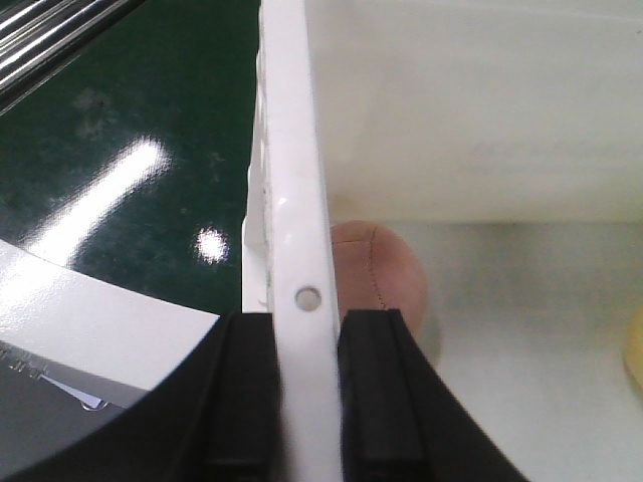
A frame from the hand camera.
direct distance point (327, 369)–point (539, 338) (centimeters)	33
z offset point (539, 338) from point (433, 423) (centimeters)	30
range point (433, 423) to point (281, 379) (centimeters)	3
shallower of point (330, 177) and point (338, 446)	point (338, 446)
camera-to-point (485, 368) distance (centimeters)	35
